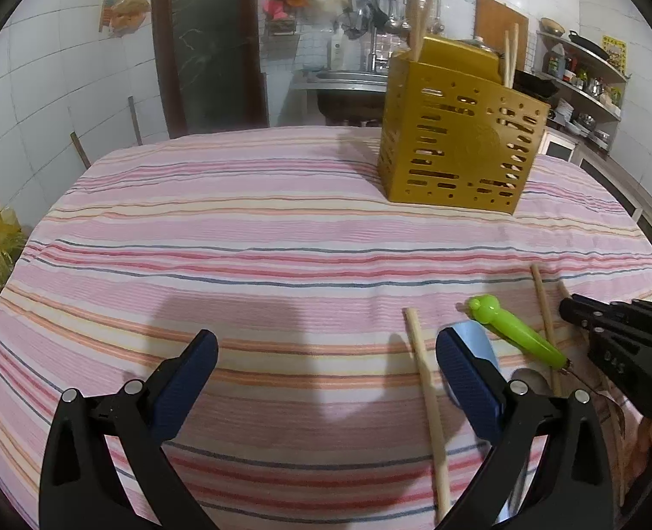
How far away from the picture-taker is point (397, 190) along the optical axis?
23.1 centimetres

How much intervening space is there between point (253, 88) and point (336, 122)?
2.090 feet

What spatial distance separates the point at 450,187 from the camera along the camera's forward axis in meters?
0.224

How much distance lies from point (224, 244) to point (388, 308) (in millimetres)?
126

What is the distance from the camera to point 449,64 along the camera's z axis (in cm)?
19.4

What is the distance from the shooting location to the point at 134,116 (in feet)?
3.780

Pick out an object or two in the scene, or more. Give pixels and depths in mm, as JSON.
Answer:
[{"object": "chopstick", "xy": [425, 384], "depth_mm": 123}, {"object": "blue spoon", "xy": [476, 336], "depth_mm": 128}, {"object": "table", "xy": [240, 242], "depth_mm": 192}]

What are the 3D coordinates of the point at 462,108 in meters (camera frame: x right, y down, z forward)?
(0.112, -0.126, 0.167)

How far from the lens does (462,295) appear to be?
0.528ft

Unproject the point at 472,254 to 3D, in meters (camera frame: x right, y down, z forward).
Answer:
(0.115, -0.007, 0.186)

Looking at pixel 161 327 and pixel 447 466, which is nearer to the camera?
pixel 447 466

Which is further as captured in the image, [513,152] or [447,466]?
[513,152]

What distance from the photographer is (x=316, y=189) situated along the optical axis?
9.56 inches

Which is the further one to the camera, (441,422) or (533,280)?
(533,280)

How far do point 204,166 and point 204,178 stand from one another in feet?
0.100

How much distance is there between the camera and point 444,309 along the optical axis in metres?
0.154

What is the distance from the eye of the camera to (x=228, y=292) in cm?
16.1

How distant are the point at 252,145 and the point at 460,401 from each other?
348 millimetres
